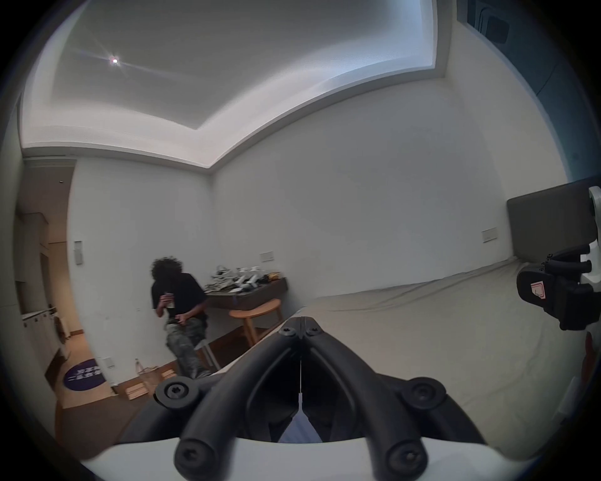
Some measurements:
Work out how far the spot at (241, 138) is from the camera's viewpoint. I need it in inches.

roughly 74.8 in

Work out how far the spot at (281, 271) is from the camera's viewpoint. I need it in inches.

roughly 73.7 in

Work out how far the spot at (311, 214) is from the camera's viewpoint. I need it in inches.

roughly 65.7 in

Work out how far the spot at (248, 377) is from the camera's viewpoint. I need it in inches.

roughly 2.1 in

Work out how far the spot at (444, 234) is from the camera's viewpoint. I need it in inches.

roughly 44.9 in

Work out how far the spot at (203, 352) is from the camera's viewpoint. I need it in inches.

roughly 55.6 in

